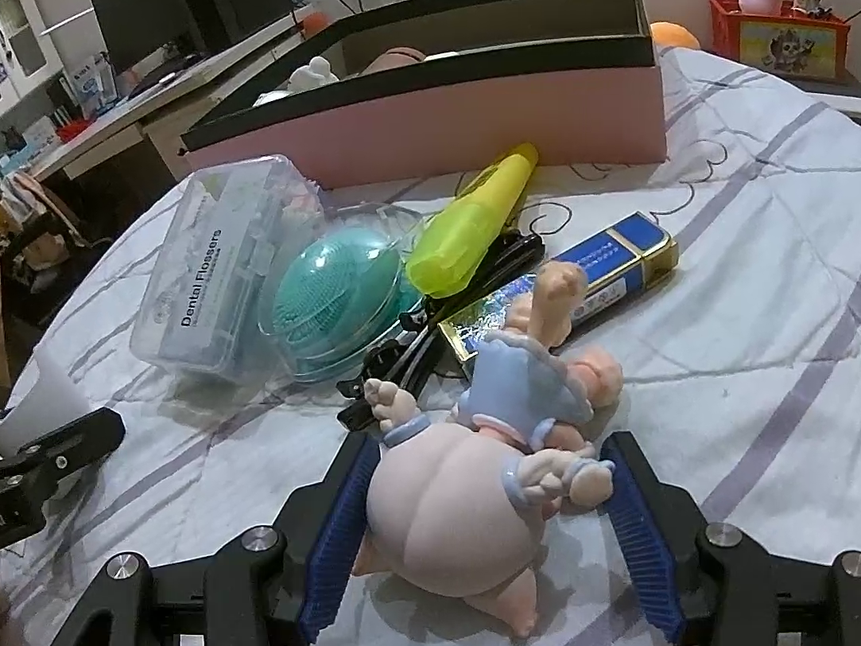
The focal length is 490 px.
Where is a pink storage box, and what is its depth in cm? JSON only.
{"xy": [497, 126], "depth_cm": 20.7}
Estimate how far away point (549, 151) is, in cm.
21.0
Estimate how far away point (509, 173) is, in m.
0.18
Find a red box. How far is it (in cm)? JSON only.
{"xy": [783, 39], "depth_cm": 82.3}
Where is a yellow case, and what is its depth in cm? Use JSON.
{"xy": [473, 222], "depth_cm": 15.5}
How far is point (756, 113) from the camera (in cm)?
21.1
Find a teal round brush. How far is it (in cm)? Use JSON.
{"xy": [330, 293], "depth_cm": 15.1}
